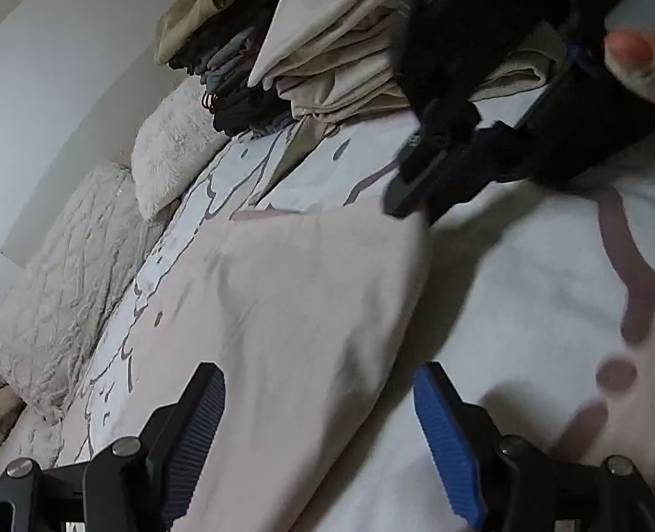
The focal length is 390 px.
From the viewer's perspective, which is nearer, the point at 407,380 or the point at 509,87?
the point at 407,380

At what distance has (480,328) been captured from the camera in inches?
5.33

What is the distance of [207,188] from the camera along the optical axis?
69.2cm

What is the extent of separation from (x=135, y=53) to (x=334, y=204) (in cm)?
137.5

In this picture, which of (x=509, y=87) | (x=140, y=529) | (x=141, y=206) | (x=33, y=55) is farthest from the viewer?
(x=33, y=55)

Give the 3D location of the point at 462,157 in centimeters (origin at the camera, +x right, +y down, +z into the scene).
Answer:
(5.2, -4.2, 13.8)

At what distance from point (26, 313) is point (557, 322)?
1125 mm

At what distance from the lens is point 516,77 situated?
0.187 meters

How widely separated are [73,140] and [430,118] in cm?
140.4

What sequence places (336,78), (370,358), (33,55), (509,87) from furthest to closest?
(33,55)
(336,78)
(509,87)
(370,358)

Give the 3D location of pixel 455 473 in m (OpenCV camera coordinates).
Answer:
(0.029, 0.046, 0.074)

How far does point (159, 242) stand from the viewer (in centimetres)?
79.8

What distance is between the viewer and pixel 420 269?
0.160 metres

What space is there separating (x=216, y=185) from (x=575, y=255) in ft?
2.043

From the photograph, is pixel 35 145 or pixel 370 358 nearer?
pixel 370 358

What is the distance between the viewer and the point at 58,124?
1.062 meters

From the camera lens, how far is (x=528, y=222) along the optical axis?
141mm

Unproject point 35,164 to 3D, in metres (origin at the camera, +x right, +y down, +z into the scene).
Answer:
(-1.016, -0.364, 1.035)

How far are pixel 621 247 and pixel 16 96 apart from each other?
1.600 meters

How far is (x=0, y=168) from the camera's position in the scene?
3.153 ft

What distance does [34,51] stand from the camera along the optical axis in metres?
0.956

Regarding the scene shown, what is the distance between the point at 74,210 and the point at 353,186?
96.0 centimetres

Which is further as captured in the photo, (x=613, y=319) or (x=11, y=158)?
(x=11, y=158)
